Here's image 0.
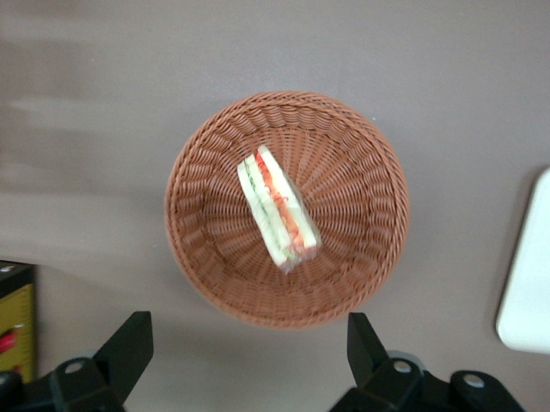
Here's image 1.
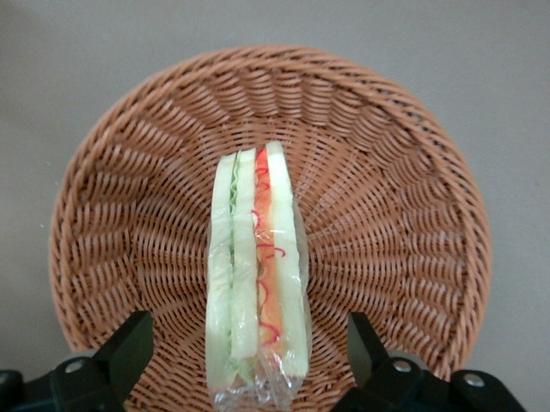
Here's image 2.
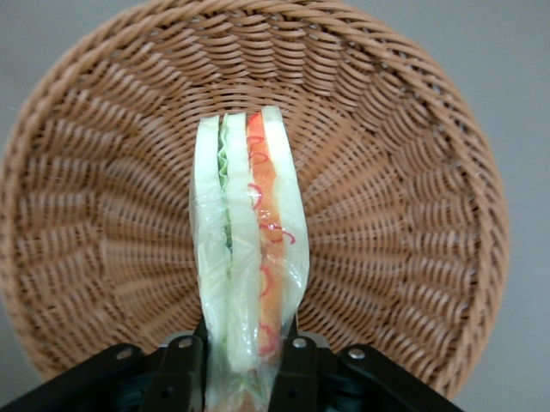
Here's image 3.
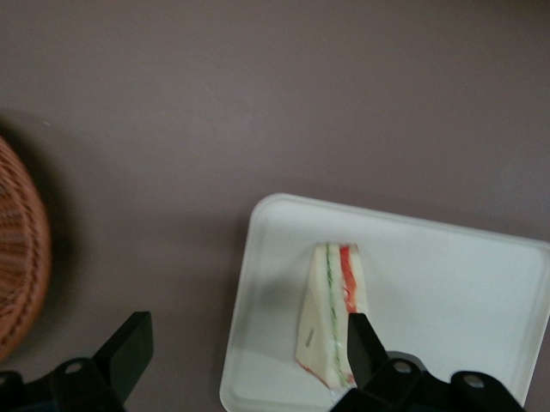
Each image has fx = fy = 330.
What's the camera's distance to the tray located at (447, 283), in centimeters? Estimated at 39.6 cm.
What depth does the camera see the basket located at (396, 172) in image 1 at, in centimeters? 24.0 cm, roughly.
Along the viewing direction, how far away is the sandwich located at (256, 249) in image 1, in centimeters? Maybe 17.4 cm.
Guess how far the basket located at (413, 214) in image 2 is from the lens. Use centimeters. The basket located at (413, 214) in image 2 sits about 21.6 cm away.
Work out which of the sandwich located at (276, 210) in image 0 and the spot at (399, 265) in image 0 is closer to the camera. The sandwich located at (276, 210) in image 0 is the nearer one.
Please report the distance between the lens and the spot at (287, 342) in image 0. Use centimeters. Roughly 49.6 cm.
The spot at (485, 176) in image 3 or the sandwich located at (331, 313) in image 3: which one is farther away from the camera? The farther one is the spot at (485, 176) in image 3.
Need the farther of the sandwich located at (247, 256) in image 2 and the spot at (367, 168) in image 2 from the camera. Looks like the spot at (367, 168) in image 2.
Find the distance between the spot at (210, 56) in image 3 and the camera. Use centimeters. Its depth is about 34.5 cm.
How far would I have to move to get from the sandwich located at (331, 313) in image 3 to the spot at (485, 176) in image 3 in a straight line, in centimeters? Best guess: 24.3 cm.
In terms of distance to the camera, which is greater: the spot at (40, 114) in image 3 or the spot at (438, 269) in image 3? The spot at (438, 269) in image 3 is further.
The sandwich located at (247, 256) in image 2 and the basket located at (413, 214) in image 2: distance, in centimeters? Close to 12.9 cm.
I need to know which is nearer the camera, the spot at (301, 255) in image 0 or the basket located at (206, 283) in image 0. The spot at (301, 255) in image 0 is nearer.
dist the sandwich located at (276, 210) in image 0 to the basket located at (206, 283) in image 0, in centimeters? Approximately 15.1 cm.
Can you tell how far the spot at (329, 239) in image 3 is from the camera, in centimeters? 37.7 cm from the camera.
